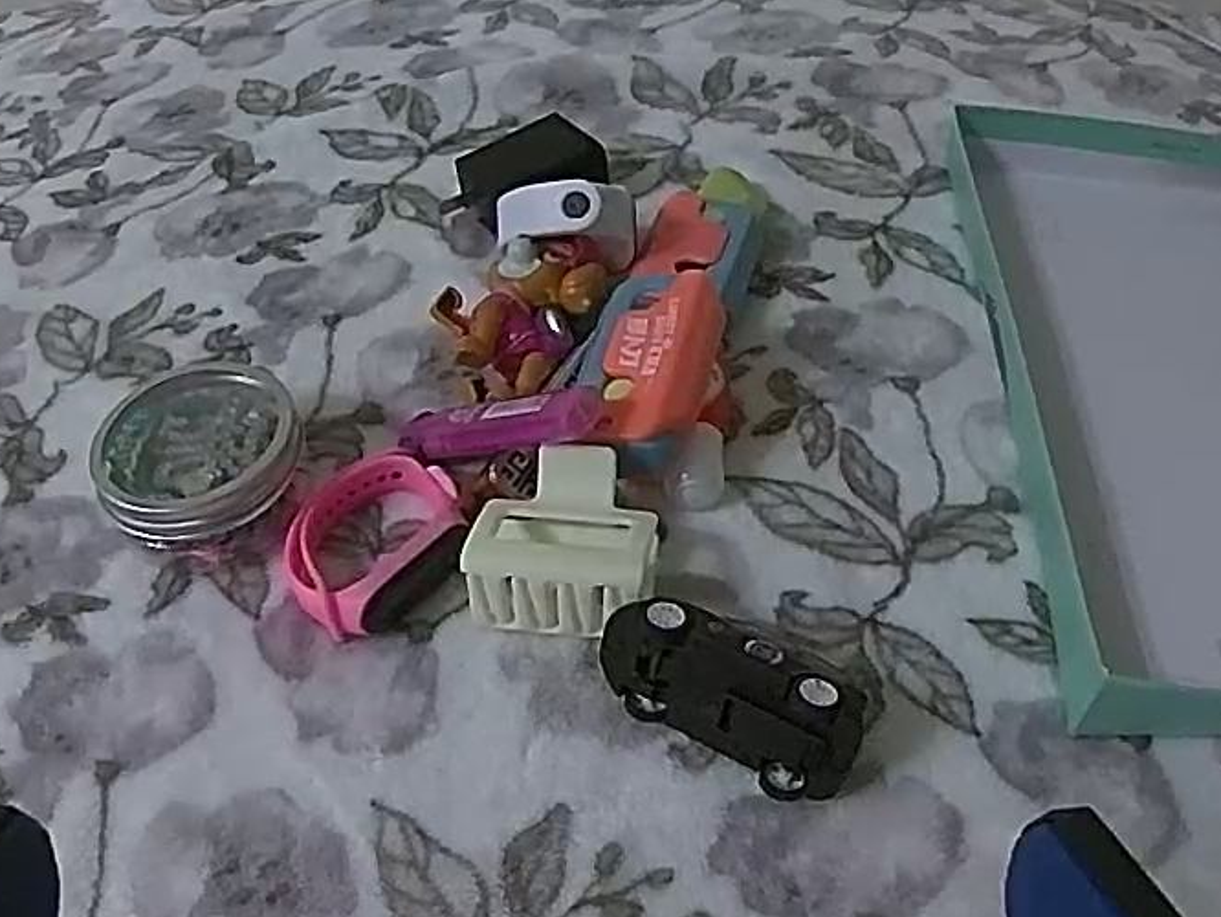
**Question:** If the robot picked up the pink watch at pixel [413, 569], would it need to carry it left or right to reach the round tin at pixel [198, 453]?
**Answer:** left

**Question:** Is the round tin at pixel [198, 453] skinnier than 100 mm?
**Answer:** yes

